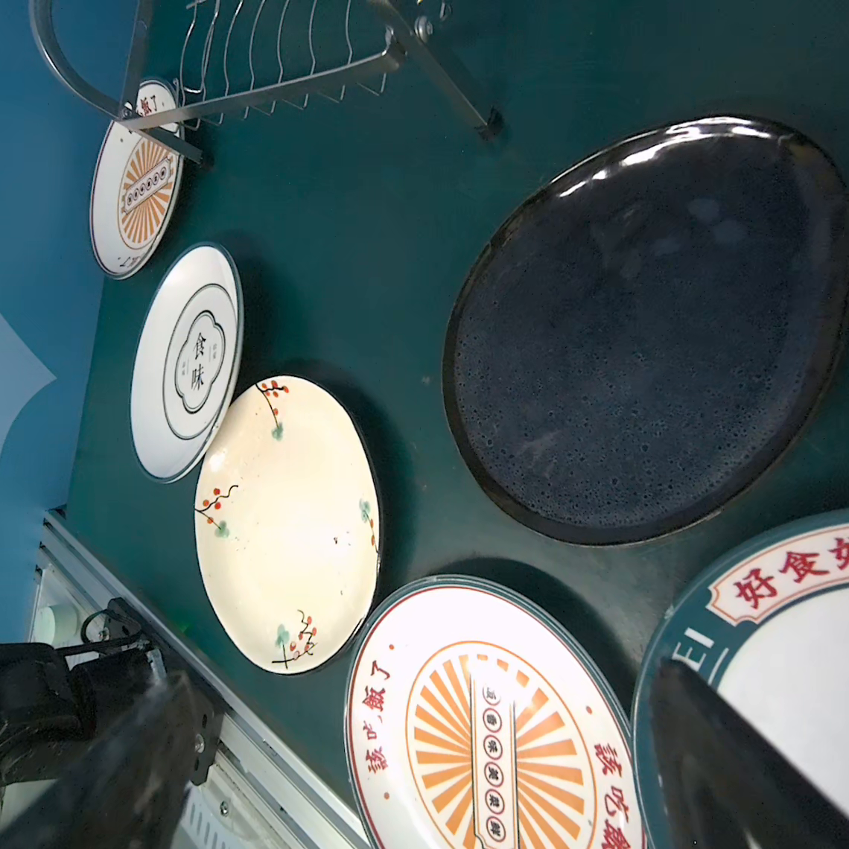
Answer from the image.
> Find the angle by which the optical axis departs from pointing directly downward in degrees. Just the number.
34
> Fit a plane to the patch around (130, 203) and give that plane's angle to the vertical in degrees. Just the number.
88
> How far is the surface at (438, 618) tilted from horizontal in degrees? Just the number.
20
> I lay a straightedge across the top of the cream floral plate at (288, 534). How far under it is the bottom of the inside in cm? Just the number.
1.2
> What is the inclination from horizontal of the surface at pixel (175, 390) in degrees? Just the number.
5
